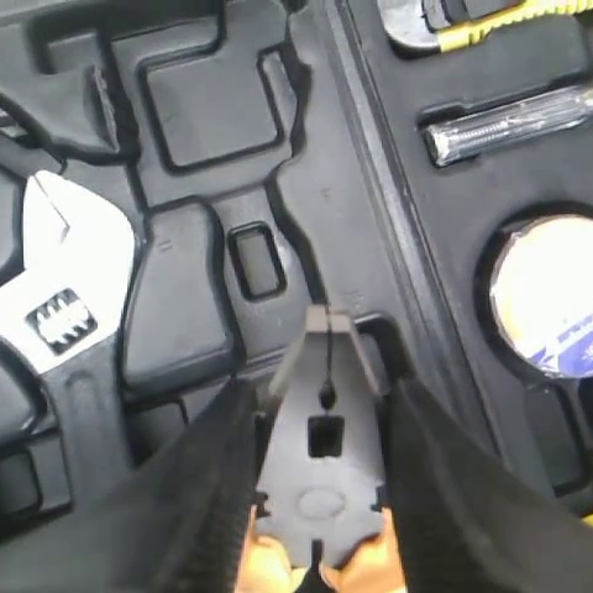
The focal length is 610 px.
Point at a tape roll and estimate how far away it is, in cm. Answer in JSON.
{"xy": [571, 298], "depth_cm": 19.3}
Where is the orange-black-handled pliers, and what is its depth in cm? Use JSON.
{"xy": [324, 461], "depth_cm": 10.9}
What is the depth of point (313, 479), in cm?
11.0
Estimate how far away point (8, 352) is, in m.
0.183
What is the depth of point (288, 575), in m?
0.113
